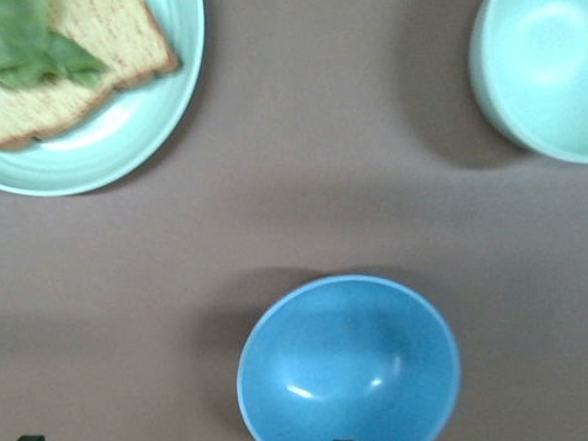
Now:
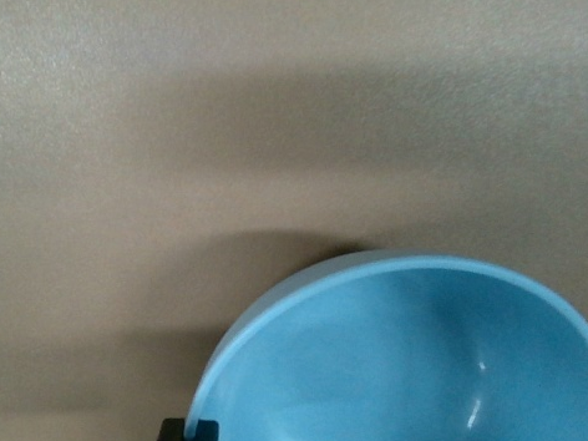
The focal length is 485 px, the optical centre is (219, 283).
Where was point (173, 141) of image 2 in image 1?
[239, 245]
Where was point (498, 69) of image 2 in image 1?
[402, 216]
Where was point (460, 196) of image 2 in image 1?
[387, 278]
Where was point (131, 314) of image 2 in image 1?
[208, 335]
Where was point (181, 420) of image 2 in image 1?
on the gripper
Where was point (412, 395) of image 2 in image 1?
[365, 389]
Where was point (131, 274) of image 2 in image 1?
[210, 313]
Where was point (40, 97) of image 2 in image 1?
[174, 221]
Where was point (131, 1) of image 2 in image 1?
[223, 180]
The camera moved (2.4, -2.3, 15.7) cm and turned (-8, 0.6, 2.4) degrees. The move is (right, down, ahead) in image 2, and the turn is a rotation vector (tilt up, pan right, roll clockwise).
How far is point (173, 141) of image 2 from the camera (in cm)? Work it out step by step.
Match in image 1: (239, 245)
Lens distortion: small
Without the rotation = (239, 245) rotated by (8, -0.6, -2.4) degrees = (231, 175)
Disparity in x = 231 − 173 = 58 px
Pixels from centre = 231 − 219 = 12 px
Depth = (focal length × move right − pixels from centre × move ahead) / disparity = (485 × 2.4 − 12 × 15.7) / 58 = (1164 − 188.4) / 58 = 975.6 / 58 = 16.8 cm
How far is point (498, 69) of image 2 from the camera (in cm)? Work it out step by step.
Match in image 1: (402, 216)
Lens distortion: small
Without the rotation = (402, 216) rotated by (8, -0.6, -2.4) degrees = (397, 138)
Disparity in x = 397 − 498 = -101 px
Pixels from centre = 397 − 219 = 178 px
Depth = (focal length × move right − pixels from centre × move ahead) / disparity = (485 × 2.4 − 178 × 15.7) / (-101) = (1164 − 2794.6) / (-101) = -1630.6 / (-101) = 16.1 cm
